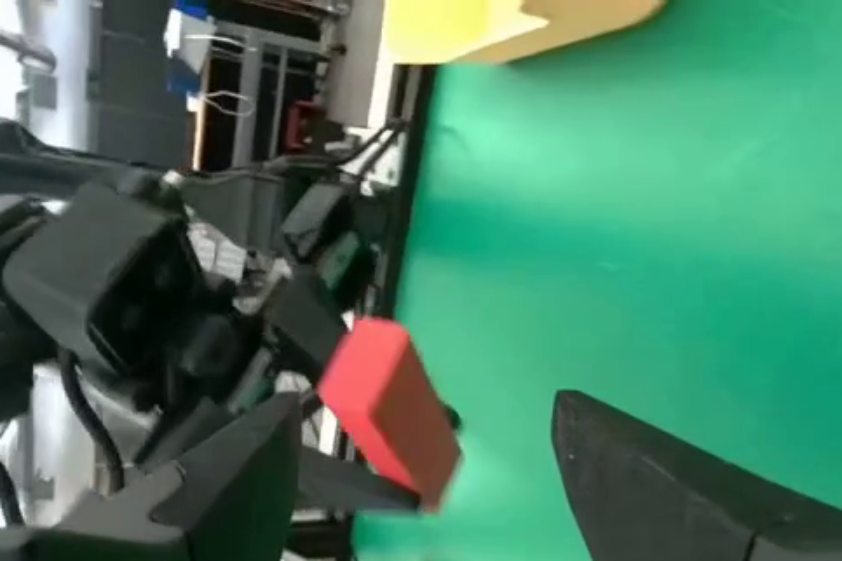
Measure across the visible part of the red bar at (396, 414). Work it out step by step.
True size ≈ 2.6 cm
Endpoints: (355, 446), (432, 388)
Size in pixels = √((432 − 355)² + (446 − 388)²) = 96 px
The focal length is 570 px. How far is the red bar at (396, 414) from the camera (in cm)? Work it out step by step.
Depth = focal length × true size ÷ size in pixels = 570 × 2.6 ÷ 96 = 15.4 cm
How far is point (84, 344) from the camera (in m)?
0.177
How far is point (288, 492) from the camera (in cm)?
9.4
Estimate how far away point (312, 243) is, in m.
0.241
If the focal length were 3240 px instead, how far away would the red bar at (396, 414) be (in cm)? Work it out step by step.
Depth = focal length × true size ÷ size in pixels = 3240 × 2.6 ÷ 96 = 87.8 cm
